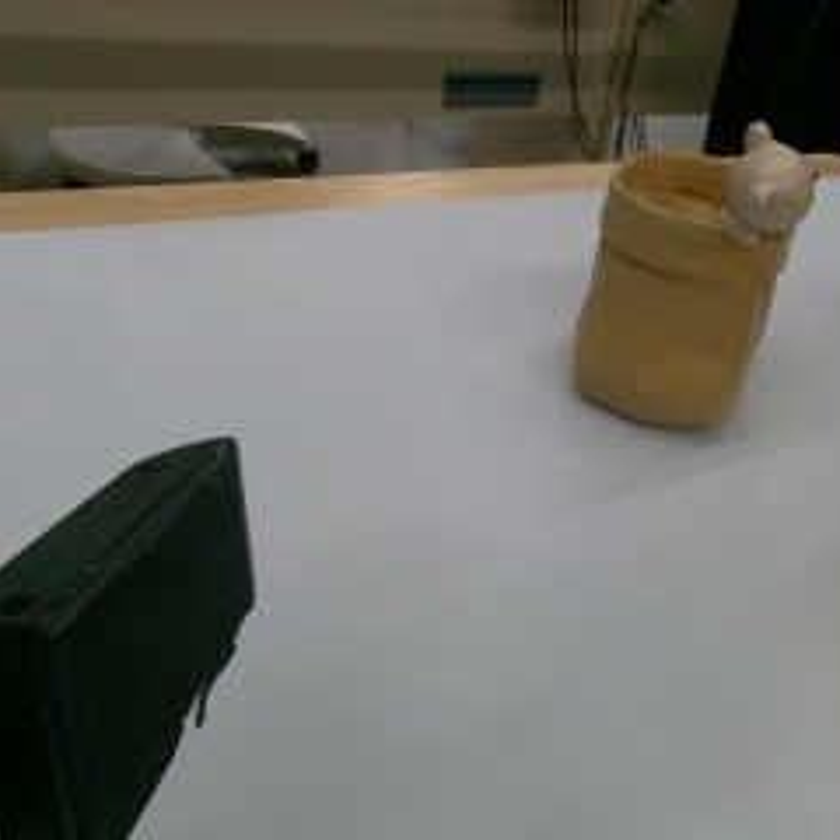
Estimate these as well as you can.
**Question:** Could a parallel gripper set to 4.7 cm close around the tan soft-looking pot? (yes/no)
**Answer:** No.

